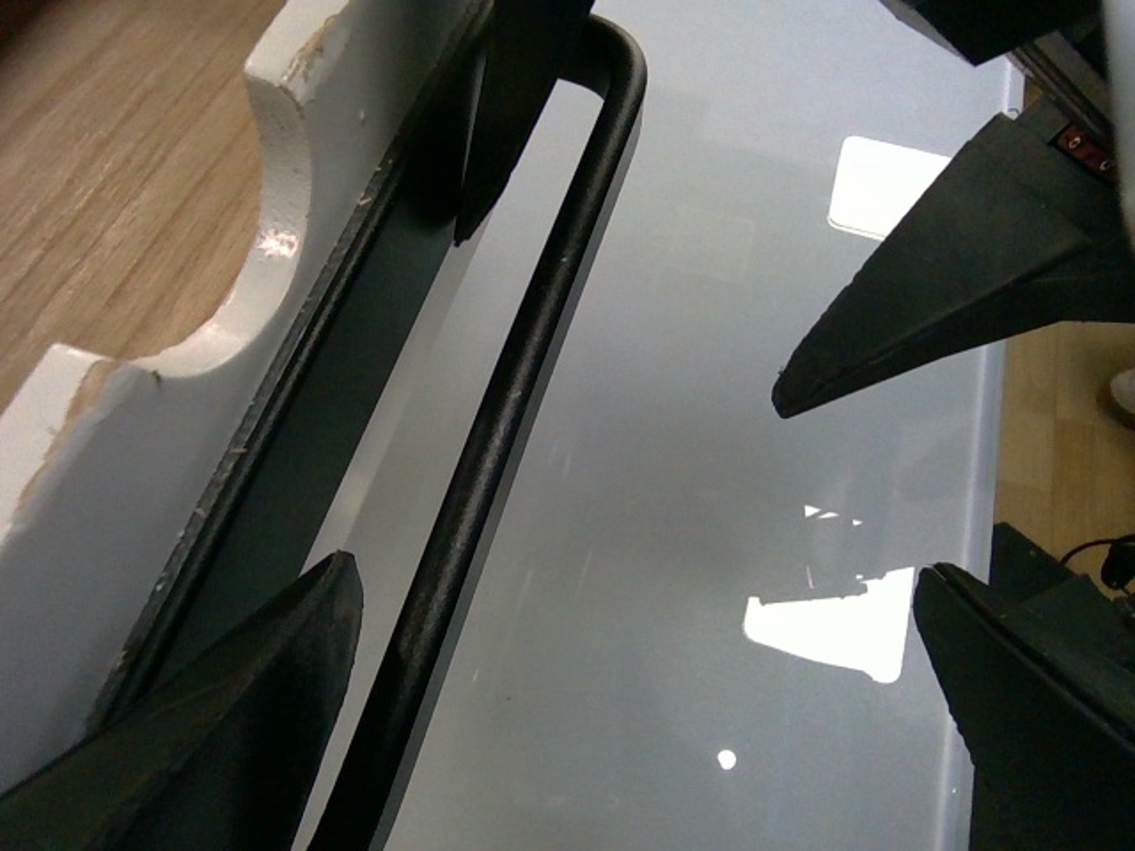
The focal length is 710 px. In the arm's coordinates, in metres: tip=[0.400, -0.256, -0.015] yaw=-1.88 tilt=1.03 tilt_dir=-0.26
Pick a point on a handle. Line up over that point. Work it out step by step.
Handle: pixel (515, 390)
Where the gripper would land: (622, 721)
Offset right in the image ≈ -0.016 m
Offset up in the image ≈ 0.023 m
Image right, in the arm's axes = (cos(yaw), sin(yaw)) = (cos(-1.88), sin(-1.88)) = (-0.304, -0.953)
Image up, in the arm's axes = (-sin(yaw), cos(yaw)) = (0.953, -0.304)
Move = offset right · image right + offset up · image up = -0.016 · (-0.304, -0.953) + 0.023 · (0.953, -0.304) = (0.027, 0.008) m
Target = tip + move = (0.400, -0.256) + (0.027, 0.008) = (0.427, -0.248) m
Length of the move = √(0.027² + 0.008²) = 0.028 m
Already lined up (within 0.02 m)? 0.028 ≥ 0.02, so no
